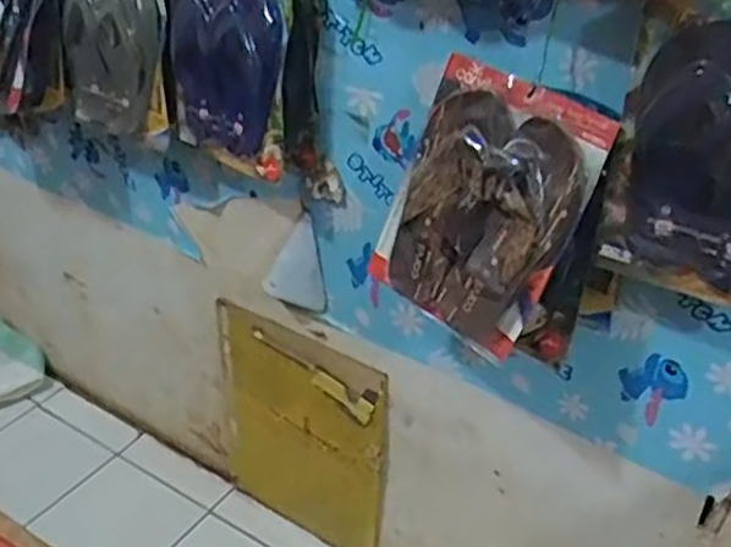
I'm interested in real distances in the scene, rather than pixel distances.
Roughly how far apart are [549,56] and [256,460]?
43.13 inches

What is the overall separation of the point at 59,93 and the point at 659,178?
1.009 m

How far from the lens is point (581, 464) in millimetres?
1203

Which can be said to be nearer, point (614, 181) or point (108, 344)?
point (614, 181)

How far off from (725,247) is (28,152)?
140.5cm

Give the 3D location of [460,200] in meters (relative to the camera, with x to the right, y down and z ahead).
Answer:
(0.113, -0.087, 0.928)

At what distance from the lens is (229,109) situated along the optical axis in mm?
1139

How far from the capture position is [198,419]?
5.829 feet

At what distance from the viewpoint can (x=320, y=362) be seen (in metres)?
1.417

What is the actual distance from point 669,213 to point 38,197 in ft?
4.671

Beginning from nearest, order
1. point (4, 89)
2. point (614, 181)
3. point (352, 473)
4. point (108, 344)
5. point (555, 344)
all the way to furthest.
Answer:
1. point (614, 181)
2. point (555, 344)
3. point (4, 89)
4. point (352, 473)
5. point (108, 344)

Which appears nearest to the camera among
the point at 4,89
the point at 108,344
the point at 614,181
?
the point at 614,181

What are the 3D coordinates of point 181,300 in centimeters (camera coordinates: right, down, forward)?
(-38.3, 5.7, 161.8)

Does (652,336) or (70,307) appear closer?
(652,336)

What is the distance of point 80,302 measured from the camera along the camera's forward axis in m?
1.874

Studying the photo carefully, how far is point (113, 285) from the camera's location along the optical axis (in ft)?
5.797

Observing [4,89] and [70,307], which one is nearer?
[4,89]

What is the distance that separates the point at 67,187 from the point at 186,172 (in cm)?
39.6

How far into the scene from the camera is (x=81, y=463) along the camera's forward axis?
181.8 cm

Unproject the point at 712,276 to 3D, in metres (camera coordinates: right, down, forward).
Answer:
(0.374, 0.003, 0.838)

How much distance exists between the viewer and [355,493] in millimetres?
1547

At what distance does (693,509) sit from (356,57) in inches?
31.57

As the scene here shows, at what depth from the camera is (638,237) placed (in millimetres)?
862
